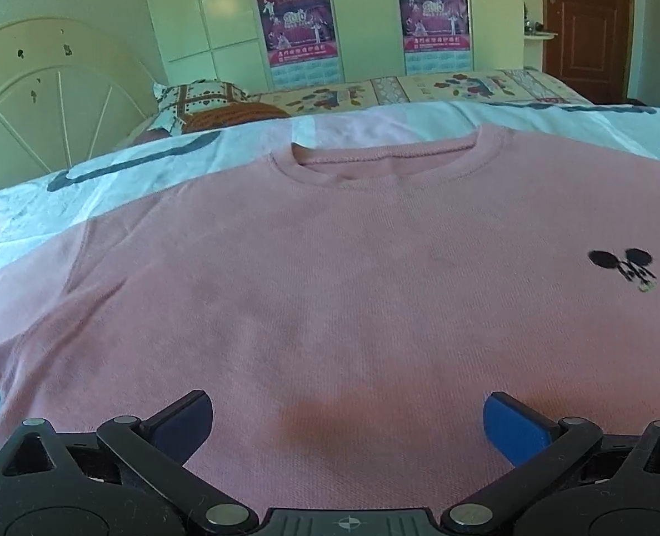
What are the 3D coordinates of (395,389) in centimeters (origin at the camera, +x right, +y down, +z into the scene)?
(2.6, 4.9, 16.1)

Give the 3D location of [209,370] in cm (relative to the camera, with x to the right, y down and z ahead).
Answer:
(-5.5, 4.6, 17.9)

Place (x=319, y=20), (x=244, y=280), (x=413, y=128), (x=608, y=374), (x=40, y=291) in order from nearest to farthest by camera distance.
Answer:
(x=608, y=374) < (x=244, y=280) < (x=40, y=291) < (x=413, y=128) < (x=319, y=20)

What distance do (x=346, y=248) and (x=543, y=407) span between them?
0.134m

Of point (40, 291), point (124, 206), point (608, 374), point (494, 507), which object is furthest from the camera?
point (124, 206)

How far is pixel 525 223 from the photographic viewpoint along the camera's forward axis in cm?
22.4

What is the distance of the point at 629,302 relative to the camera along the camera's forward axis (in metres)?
0.167

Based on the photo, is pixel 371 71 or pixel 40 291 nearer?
pixel 40 291

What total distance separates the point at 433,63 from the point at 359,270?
2.259 meters

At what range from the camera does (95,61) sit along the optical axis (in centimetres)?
133.2

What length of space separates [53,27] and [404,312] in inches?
62.48

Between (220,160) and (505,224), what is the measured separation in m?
0.272

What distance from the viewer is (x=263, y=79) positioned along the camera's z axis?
6.921 ft

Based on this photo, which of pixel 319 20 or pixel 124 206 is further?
pixel 319 20

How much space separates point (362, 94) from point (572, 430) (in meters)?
1.602

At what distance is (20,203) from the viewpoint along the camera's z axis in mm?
425

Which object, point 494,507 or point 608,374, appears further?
point 608,374

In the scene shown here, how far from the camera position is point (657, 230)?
0.657 ft

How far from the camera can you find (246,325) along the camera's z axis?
0.197 metres

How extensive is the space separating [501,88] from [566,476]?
5.514 feet

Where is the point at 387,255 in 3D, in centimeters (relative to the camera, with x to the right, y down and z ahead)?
(3.0, -0.7, 22.1)

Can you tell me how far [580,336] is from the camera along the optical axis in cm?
16.0

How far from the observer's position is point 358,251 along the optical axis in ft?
0.744
